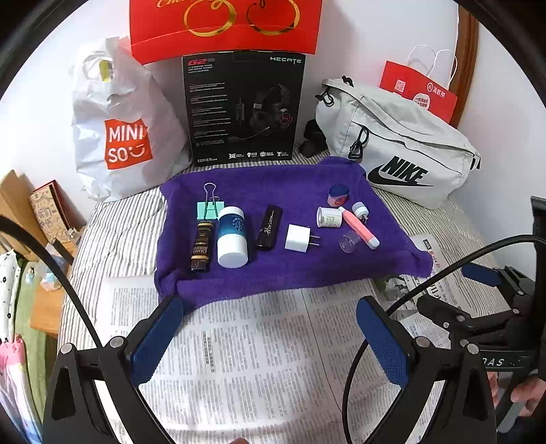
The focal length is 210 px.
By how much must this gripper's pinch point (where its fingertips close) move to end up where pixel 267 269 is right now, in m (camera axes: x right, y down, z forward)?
(-0.002, 0.006, 0.128)

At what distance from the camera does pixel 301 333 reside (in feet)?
0.702

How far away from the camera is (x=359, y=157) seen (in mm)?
344

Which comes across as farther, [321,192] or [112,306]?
[321,192]

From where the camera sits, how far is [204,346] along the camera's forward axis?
19.8 centimetres

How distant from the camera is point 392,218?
287mm

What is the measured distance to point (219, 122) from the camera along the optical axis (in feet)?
1.111

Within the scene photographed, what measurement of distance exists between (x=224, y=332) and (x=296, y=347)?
80mm

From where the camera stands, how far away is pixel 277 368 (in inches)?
7.38

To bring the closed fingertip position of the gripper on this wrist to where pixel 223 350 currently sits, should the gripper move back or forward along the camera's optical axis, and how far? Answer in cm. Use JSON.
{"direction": "forward", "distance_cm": 6.7}

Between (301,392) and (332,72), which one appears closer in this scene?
(301,392)

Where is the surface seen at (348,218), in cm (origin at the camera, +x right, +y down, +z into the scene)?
(12.4, -2.9, 30.9)

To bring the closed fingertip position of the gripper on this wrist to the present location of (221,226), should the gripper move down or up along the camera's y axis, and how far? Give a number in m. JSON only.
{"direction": "up", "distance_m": 0.048}

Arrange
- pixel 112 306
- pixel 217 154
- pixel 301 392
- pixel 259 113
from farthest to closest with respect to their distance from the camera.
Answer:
pixel 217 154 → pixel 259 113 → pixel 112 306 → pixel 301 392

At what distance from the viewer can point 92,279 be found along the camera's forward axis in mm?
230

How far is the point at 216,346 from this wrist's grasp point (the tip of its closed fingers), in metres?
0.122

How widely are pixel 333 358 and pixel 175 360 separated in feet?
0.565

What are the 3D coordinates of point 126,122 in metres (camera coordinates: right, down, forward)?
(-0.214, -0.171, 0.225)

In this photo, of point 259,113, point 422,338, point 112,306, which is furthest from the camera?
point 259,113

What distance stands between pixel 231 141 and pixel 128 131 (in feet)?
0.661

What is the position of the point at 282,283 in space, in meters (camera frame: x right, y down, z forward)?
(0.015, 0.052, 0.229)

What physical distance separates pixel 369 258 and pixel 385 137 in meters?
0.246

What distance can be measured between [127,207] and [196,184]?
0.490ft

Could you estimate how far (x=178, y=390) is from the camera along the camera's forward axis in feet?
0.526

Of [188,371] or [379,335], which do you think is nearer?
[379,335]

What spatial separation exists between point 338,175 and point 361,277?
20.4 centimetres

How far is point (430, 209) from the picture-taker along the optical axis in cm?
37.4
